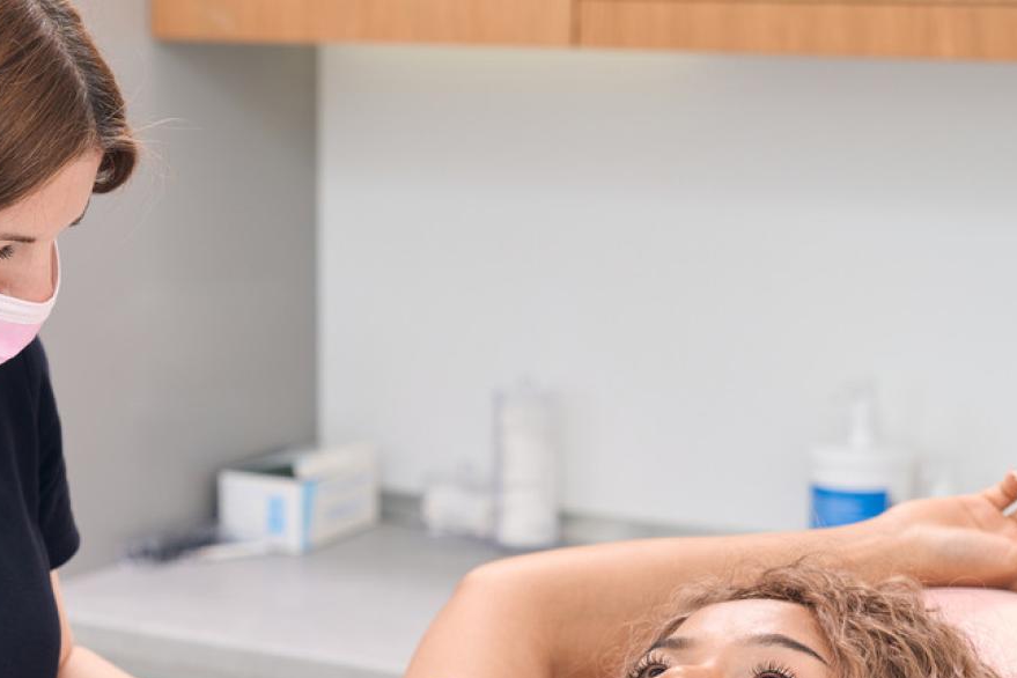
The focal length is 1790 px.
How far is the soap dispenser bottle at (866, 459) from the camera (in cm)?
229.1
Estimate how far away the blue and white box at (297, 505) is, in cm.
261.3
